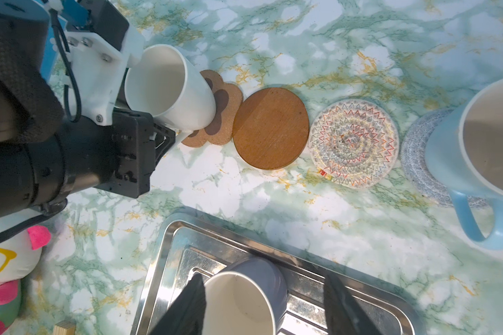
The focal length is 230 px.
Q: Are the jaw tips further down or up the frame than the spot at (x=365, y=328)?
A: The jaw tips are further up in the frame.
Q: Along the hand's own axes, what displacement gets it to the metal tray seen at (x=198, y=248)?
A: Shift 8.6 centimetres to the left, 16.8 centimetres down and 17.5 centimetres forward.
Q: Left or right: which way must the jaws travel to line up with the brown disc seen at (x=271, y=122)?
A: Confirmed: right.
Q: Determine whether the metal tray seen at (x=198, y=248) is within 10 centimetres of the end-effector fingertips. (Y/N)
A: N
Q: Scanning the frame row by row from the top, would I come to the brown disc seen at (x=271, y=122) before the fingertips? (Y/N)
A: Y.
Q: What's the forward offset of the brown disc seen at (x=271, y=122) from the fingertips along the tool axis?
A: About 24.2 centimetres, forward only.
